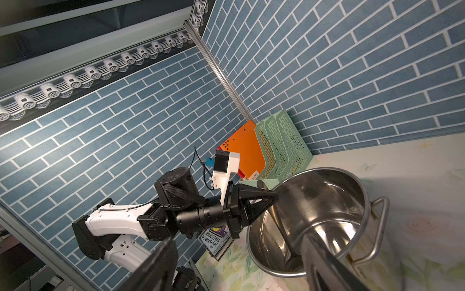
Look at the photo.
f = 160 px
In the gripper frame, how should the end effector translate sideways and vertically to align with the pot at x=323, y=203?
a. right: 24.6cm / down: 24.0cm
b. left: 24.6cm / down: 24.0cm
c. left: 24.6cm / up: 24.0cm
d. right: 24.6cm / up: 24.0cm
a
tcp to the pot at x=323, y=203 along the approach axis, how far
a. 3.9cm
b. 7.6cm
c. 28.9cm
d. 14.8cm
c
